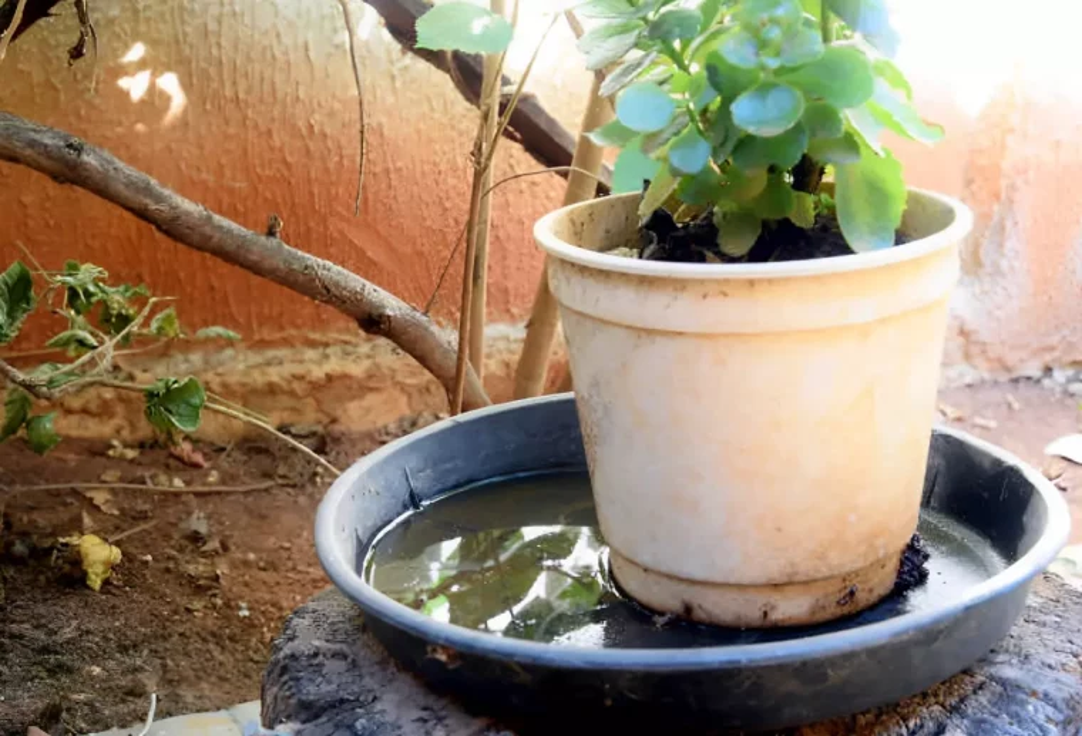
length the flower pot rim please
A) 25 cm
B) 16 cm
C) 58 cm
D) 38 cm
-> B) 16 cm
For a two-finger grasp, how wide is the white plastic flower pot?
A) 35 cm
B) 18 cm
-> B) 18 cm
